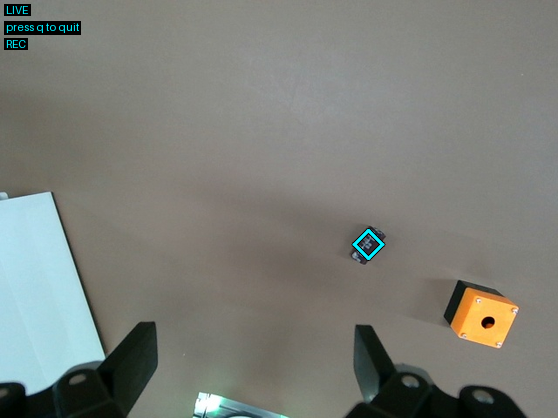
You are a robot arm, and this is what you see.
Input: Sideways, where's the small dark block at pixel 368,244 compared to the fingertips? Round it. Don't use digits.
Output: right six inches
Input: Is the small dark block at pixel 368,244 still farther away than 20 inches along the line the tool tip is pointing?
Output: no
